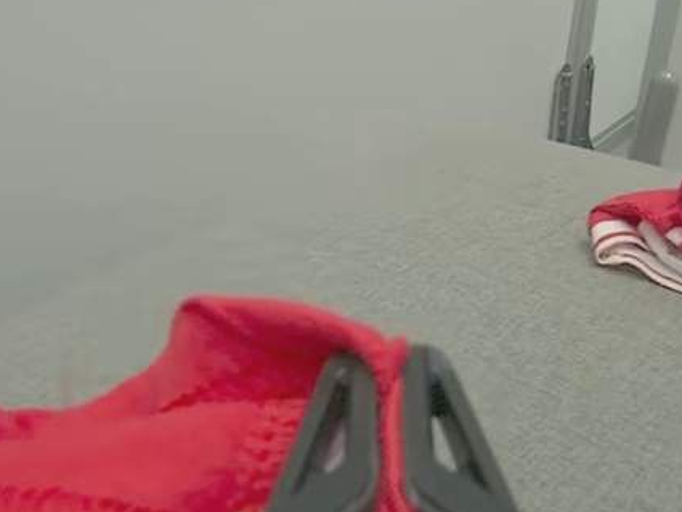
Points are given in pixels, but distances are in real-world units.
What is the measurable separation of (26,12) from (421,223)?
35.0 cm

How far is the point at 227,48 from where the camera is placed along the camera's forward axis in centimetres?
76.1

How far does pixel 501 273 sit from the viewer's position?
1.412 feet

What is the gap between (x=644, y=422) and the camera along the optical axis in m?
0.31

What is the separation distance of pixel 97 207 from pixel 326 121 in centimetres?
28.2

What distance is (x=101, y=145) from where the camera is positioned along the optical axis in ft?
2.31

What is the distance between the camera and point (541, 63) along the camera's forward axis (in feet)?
3.85

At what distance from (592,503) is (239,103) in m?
0.60

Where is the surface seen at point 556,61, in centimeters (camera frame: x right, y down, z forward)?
(32.9, -29.6, 120.6)

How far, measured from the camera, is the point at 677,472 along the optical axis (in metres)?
0.29

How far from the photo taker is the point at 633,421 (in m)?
0.31

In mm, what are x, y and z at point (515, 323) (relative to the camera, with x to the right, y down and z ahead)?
(86, 33, 380)

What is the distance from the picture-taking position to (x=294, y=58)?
82.3cm

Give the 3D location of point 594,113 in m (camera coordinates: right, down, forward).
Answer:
(0.409, -0.230, 1.262)

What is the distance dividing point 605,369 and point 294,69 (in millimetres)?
563

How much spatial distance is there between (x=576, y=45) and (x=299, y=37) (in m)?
0.55

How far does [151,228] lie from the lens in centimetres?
76.6

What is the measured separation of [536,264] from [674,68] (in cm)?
68.9
